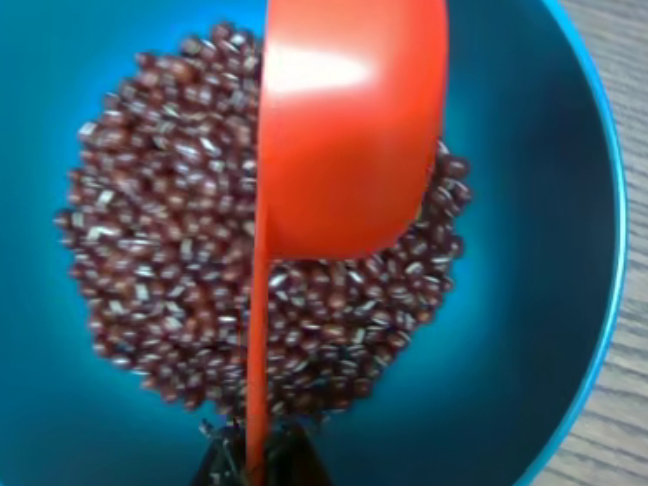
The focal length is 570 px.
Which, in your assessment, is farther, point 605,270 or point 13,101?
point 13,101

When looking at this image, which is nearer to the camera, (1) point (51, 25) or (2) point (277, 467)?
(2) point (277, 467)

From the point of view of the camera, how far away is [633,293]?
213 millimetres

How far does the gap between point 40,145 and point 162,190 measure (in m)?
0.041

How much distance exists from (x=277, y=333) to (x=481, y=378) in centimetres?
5.9

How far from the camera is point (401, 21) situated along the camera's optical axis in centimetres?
9.6

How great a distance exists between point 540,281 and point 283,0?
0.299 feet

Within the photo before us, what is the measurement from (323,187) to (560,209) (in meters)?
0.064

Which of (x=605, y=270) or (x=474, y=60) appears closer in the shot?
(x=605, y=270)

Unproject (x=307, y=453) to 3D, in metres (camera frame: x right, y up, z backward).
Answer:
(-0.003, -0.030, -0.080)

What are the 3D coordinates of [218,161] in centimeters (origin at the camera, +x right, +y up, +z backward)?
(-3.2, 2.5, -17.0)

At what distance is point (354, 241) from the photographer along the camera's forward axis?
109 mm

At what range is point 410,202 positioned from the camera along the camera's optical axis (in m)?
0.108

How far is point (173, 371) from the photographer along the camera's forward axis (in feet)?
0.563

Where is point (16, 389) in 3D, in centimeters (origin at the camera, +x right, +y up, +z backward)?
(-8.3, -4.0, -14.6)

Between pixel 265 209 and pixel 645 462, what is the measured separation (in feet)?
0.615

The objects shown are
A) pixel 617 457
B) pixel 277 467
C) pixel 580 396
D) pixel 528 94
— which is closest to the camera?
pixel 277 467

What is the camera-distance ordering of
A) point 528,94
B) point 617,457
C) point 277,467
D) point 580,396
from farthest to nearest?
point 617,457, point 528,94, point 580,396, point 277,467

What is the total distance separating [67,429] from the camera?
0.488 feet

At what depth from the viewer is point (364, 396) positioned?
175 millimetres

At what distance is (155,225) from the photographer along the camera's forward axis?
168 mm

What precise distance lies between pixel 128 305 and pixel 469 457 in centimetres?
10.5

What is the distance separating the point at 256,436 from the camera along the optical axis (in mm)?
82
